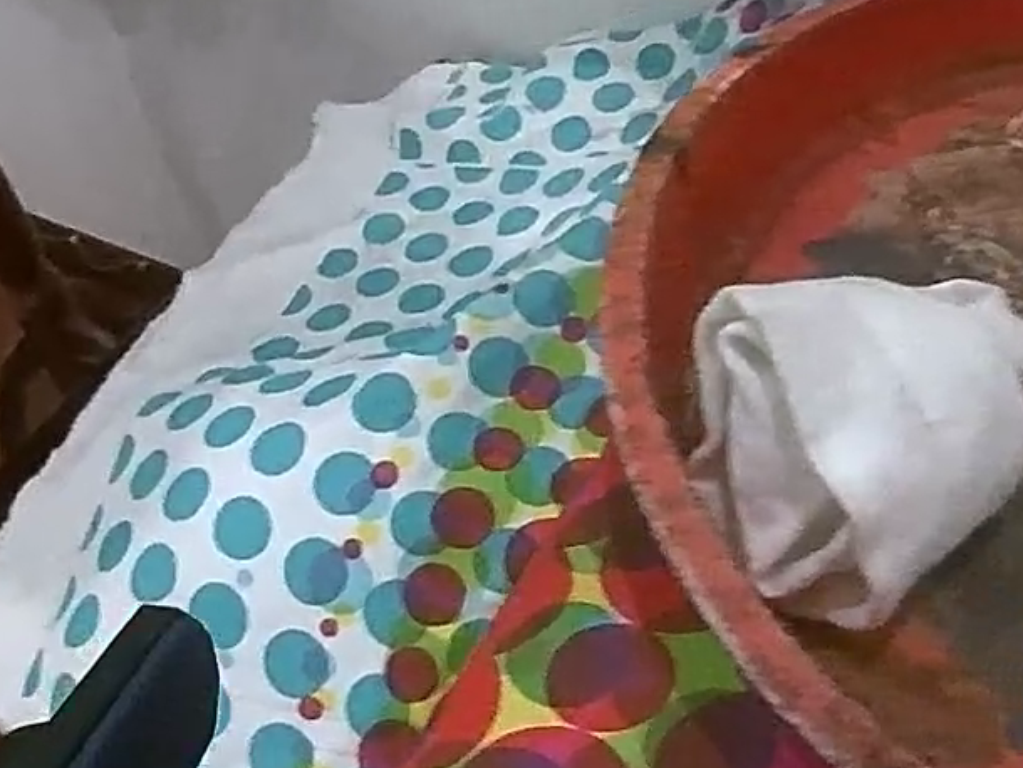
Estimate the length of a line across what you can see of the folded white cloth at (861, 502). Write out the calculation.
True size ~ 6.5 cm
Edges: (856, 629), (871, 279)
Size in the image = sqrt((871 - 856)**2 + (629 - 279)**2) = 350 px
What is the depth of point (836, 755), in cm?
13.9
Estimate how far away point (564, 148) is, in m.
0.572
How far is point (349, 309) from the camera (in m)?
0.514
